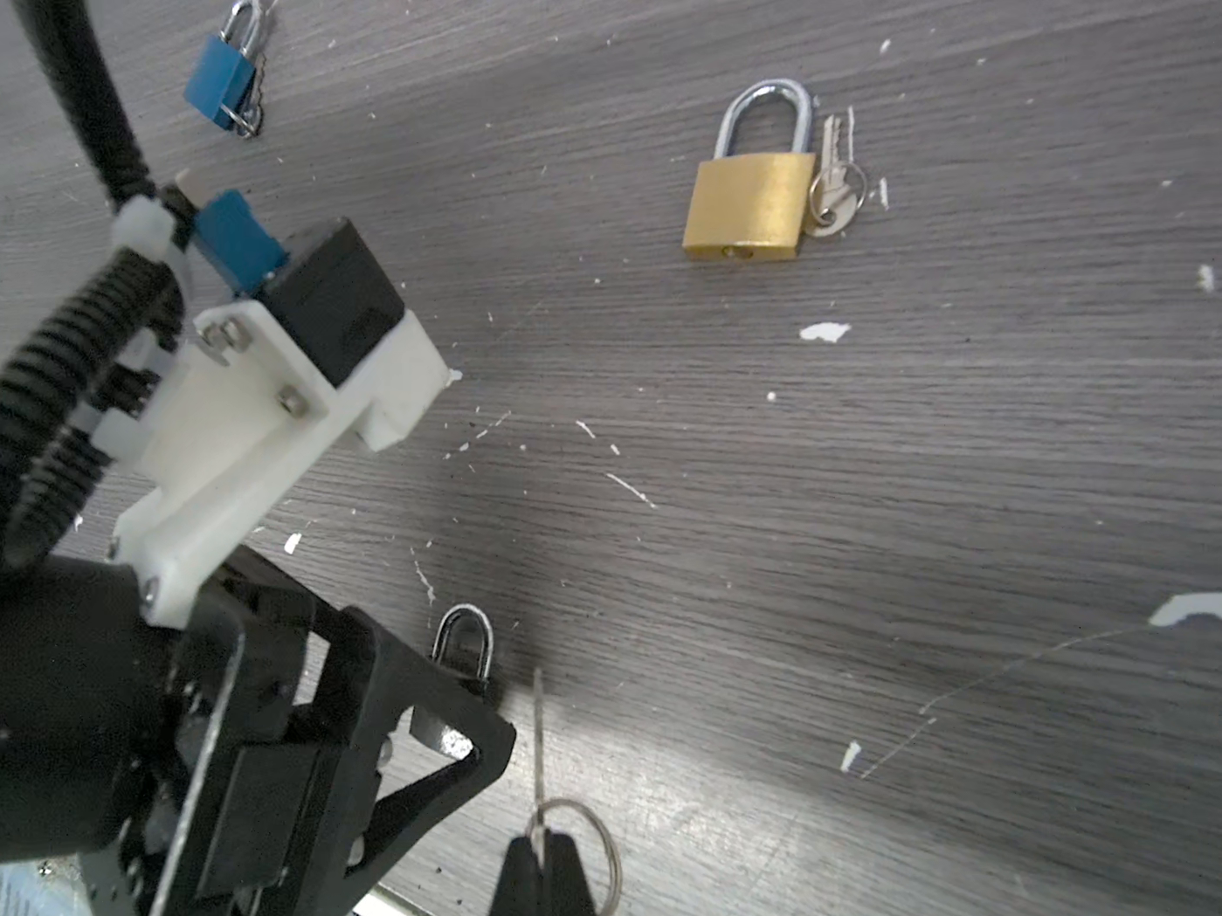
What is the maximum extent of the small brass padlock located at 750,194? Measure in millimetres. 57
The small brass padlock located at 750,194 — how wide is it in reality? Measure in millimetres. 33
